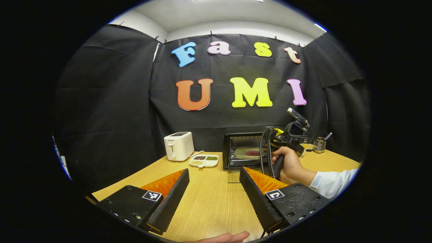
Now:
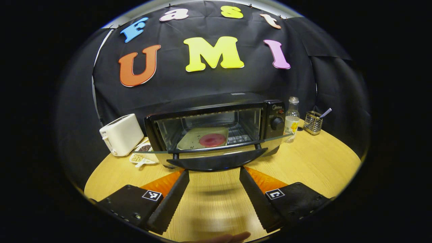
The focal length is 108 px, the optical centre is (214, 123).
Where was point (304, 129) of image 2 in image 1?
[313, 150]
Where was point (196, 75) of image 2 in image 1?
[239, 110]
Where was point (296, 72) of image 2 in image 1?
[311, 105]
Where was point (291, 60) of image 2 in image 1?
[307, 95]
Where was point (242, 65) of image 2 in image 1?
[271, 104]
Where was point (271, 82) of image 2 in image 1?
[291, 116]
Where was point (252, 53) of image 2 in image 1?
[278, 93]
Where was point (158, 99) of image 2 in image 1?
[210, 124]
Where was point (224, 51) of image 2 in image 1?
[258, 92]
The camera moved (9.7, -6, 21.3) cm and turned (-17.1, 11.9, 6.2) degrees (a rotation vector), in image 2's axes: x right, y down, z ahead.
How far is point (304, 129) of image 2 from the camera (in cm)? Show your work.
Same point in image 1: (313, 150)
Lens distortion: too large to triangulate
Estimated depth: about 37.5 cm
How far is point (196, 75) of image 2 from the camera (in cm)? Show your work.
Same point in image 1: (239, 110)
Lens distortion: too large to triangulate
Estimated depth: about 49.3 cm
